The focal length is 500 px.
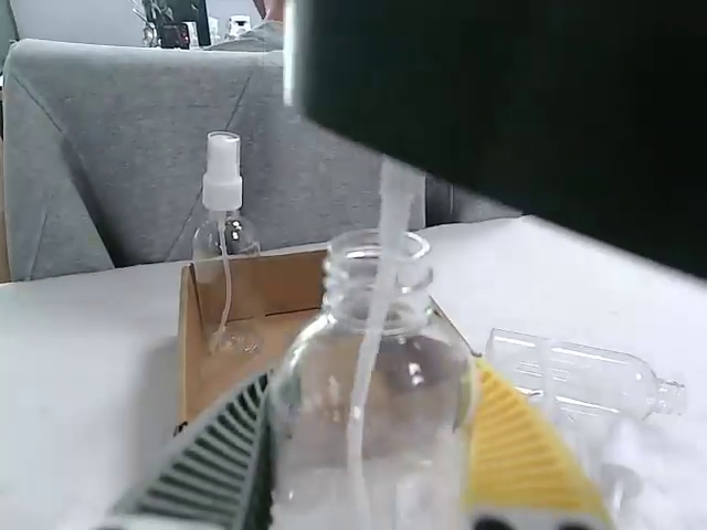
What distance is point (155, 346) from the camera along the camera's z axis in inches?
13.56

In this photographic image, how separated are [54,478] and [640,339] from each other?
0.362 m

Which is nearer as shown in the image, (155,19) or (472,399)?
(472,399)

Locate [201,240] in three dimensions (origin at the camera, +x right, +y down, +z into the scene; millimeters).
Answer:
(-92, -16, 303)

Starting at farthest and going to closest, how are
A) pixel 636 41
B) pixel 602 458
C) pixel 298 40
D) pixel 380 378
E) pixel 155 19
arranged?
1. pixel 155 19
2. pixel 602 458
3. pixel 380 378
4. pixel 298 40
5. pixel 636 41

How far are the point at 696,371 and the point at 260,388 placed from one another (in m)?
0.314

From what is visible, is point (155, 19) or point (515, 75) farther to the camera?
point (155, 19)

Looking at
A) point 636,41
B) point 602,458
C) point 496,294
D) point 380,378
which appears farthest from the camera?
point 496,294

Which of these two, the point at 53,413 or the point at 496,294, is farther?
the point at 496,294

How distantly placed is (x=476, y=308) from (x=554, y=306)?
0.191 ft

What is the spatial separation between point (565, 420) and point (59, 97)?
411mm

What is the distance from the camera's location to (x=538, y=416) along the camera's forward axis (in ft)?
0.311

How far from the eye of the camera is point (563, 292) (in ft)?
1.317

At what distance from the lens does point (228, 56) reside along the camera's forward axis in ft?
1.281

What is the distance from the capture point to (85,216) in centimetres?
41.6

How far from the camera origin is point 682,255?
3.9cm

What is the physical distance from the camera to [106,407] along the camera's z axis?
29.5 centimetres

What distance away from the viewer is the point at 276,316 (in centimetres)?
36.9

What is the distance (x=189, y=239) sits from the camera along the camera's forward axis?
45.6cm

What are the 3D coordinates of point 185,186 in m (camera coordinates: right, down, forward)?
(-0.146, -0.070, 0.431)

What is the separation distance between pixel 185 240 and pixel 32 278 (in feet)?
0.421

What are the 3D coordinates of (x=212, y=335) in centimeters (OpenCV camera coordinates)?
(-9.7, 4.6, 34.1)

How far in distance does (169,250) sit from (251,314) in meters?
0.156
